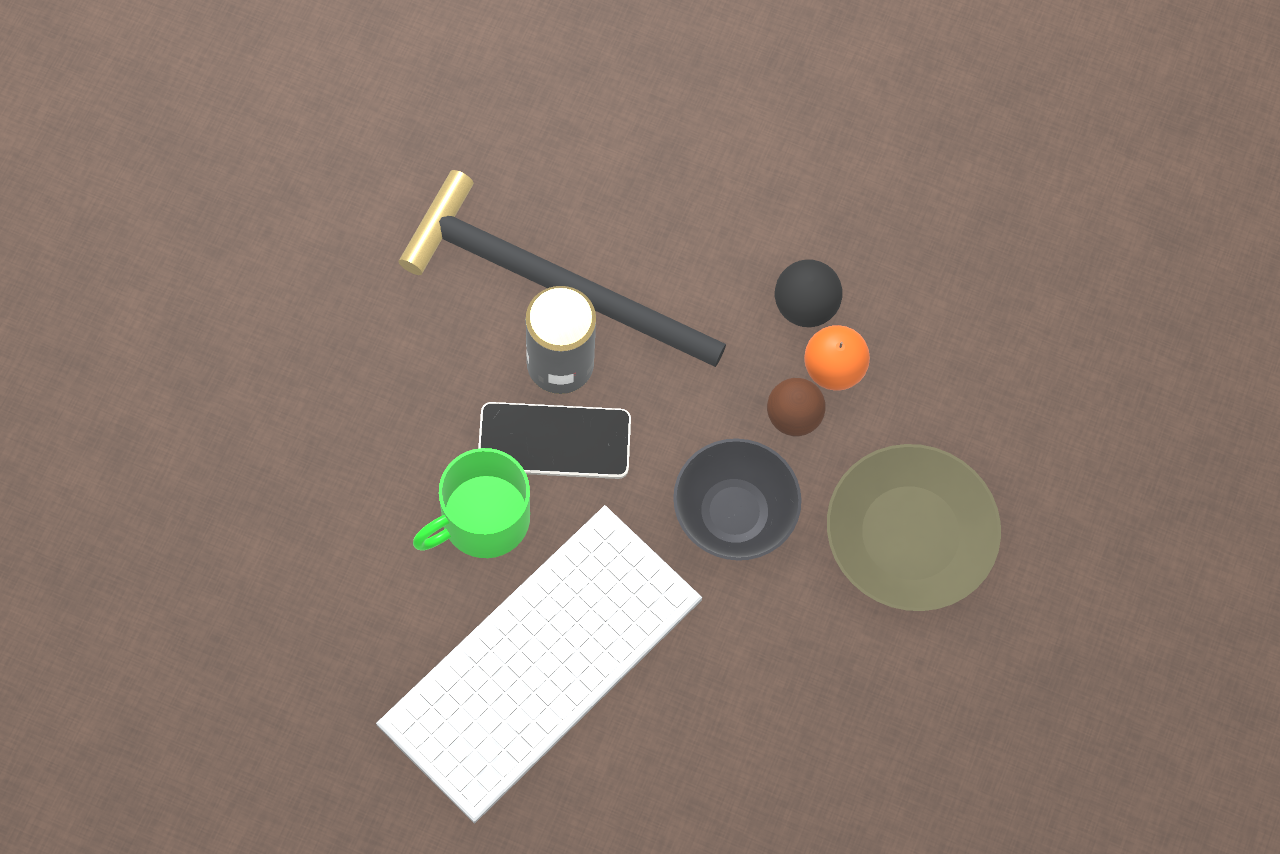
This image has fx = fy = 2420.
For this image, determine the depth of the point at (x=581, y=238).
2.42 m
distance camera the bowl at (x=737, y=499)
2.33 m
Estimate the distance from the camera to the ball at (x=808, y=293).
2.34 m
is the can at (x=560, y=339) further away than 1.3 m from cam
yes
